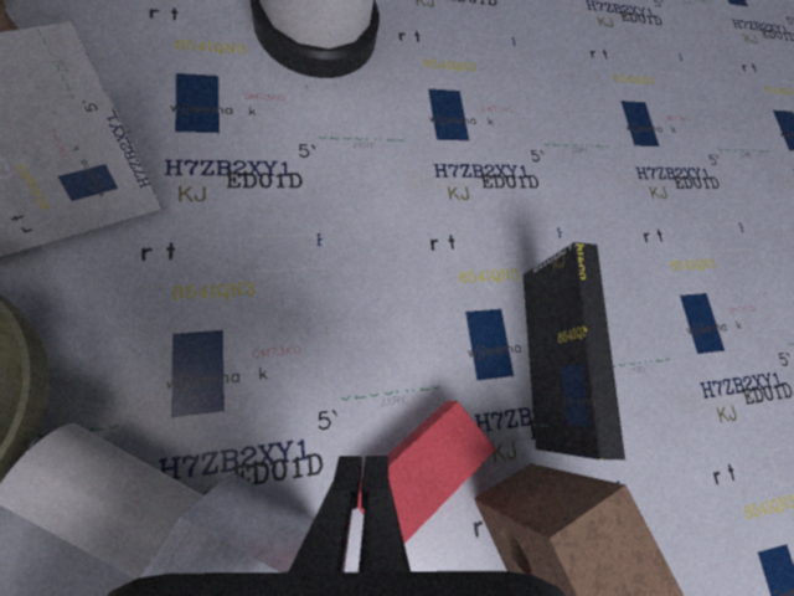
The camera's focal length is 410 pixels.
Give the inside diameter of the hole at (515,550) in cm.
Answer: approximately 2 centimetres
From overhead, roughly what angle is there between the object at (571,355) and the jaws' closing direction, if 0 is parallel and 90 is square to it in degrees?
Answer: approximately 89°
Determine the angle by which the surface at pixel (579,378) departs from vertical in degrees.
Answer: approximately 0°
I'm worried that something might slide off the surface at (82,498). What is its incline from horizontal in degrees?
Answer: approximately 7°
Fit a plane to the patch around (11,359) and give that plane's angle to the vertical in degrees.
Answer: approximately 57°
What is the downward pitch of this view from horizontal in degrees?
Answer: approximately 70°
